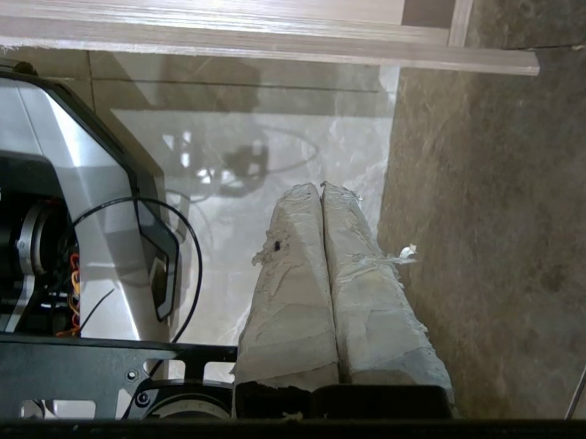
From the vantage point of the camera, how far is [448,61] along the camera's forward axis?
0.300m

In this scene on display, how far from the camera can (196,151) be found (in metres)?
0.737

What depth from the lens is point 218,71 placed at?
68.8 cm

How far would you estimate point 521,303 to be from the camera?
18.02 inches

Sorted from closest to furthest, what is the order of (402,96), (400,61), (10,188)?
(400,61)
(10,188)
(402,96)

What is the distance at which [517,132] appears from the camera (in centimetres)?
45.7

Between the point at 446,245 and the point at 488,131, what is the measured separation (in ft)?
0.621

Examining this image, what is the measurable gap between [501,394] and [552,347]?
0.123 meters

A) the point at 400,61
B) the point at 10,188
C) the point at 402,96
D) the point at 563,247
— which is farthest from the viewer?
the point at 402,96

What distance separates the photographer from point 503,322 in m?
0.491

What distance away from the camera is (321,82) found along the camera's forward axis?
0.728 meters

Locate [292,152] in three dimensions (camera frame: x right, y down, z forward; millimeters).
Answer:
(-3, -134, 769)

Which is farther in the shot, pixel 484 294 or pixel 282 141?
pixel 282 141

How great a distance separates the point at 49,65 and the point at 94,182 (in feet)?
0.927

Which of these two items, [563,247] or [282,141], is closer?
[563,247]

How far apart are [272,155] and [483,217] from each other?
40.0 cm

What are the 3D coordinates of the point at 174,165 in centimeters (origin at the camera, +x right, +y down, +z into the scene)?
(-22.7, -10.4, 74.1)

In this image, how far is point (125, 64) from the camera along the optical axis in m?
0.659

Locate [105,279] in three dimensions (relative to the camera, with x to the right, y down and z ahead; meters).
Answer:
(-0.274, 0.087, 0.565)

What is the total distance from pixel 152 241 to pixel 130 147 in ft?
0.751

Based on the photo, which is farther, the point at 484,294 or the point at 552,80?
the point at 484,294

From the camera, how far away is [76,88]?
0.666 meters

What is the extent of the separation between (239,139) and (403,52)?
485mm
